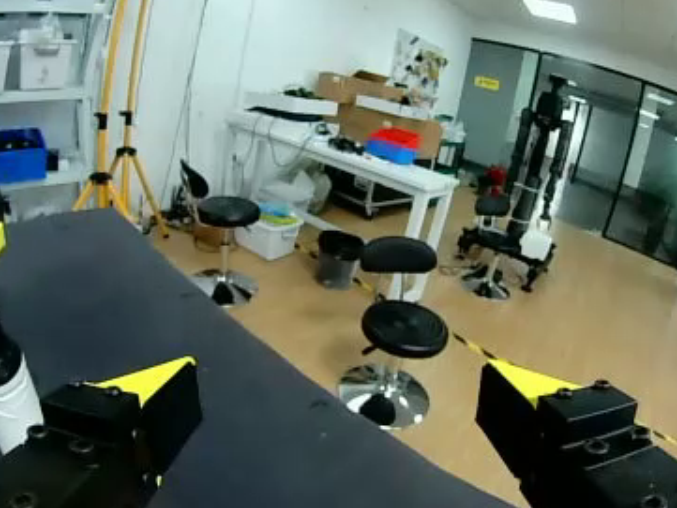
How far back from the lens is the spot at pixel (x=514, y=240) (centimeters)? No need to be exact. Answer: 258 centimeters
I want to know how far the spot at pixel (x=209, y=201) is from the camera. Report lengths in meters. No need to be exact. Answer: 1.87 meters
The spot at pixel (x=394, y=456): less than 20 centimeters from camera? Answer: no
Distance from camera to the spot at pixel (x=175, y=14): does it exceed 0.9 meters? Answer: yes
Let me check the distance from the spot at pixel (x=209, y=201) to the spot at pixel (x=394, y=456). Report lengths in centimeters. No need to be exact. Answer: 171 centimeters
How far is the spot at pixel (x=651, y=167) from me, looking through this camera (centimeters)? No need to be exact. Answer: 404 centimeters
